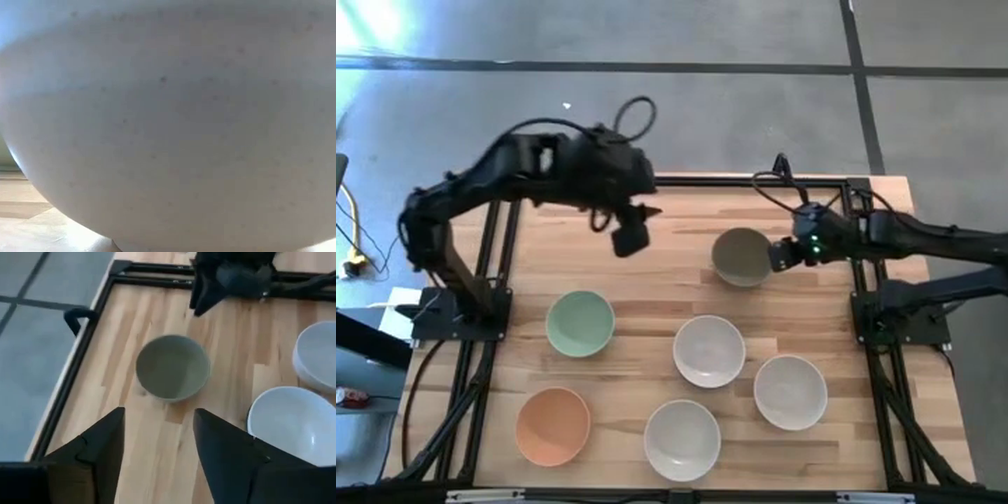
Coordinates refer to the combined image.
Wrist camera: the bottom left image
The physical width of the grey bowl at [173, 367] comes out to 0.149 m.
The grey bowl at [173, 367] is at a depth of 0.515 m.
